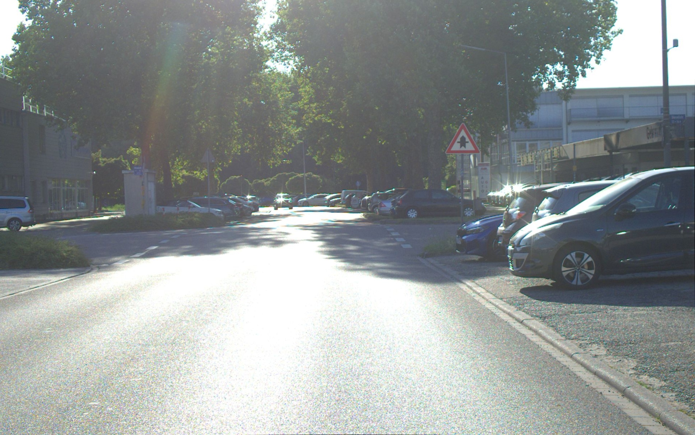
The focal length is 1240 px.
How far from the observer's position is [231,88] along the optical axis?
7068 cm

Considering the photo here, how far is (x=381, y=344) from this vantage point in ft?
41.7

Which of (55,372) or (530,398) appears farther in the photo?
(55,372)

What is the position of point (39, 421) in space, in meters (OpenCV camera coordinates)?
(-2.15, 1.45, 8.73)

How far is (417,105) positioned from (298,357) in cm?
5044

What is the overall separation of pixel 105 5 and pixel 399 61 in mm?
18437

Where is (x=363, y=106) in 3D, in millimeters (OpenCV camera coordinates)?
(1083, -6175, 72025)

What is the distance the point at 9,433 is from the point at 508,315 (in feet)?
28.5

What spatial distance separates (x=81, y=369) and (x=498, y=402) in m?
4.03

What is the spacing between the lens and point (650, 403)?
899 centimetres

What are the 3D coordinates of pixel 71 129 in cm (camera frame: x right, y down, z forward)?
(-1678, -510, 7617)

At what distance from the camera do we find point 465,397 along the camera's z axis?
9.45m

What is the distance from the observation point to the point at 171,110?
231 feet

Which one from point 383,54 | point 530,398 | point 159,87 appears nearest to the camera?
point 530,398

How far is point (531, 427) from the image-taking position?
27.5ft

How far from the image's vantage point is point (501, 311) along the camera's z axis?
1619 cm

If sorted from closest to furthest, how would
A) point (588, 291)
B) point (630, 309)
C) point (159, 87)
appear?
point (630, 309), point (588, 291), point (159, 87)

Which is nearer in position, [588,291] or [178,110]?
[588,291]

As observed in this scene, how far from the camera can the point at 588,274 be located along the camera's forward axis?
1747cm

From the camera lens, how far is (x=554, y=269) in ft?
57.6

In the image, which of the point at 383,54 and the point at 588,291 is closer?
the point at 588,291

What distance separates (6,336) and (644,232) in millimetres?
8742

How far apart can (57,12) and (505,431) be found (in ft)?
197
